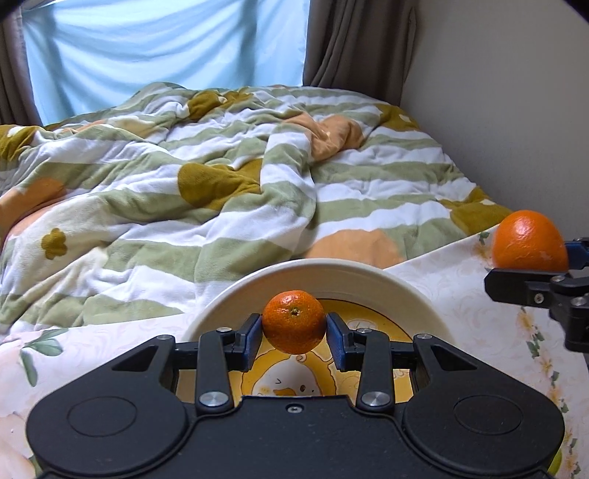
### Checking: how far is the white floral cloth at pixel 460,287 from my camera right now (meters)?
0.230 m

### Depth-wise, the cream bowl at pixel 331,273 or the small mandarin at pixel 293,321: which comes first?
The small mandarin

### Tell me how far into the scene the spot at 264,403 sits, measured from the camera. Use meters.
0.061 m

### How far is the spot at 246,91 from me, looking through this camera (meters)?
0.817 m

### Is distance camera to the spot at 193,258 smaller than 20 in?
Yes

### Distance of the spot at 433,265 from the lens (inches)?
10.1 in

